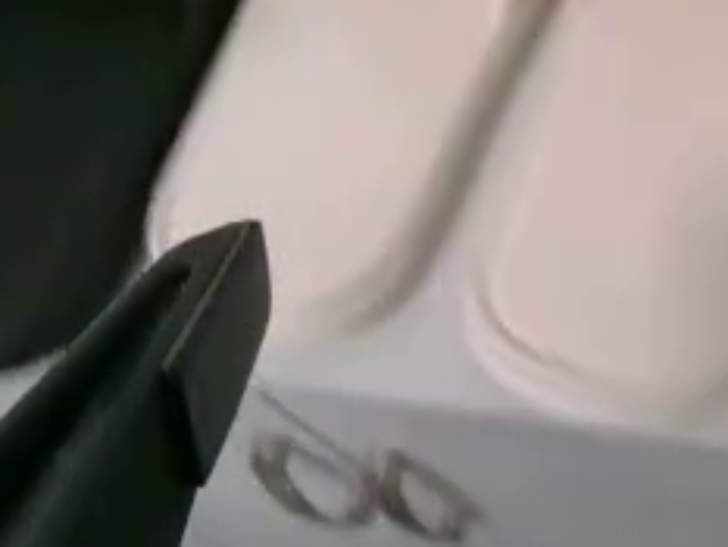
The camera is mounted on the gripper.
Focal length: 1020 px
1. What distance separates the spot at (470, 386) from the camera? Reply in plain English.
Somewhere near 27.5 cm.
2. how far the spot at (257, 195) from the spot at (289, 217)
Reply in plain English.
Best guess: 1.4 cm.
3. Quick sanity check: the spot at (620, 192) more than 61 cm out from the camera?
No
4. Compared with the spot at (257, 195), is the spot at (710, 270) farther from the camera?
No
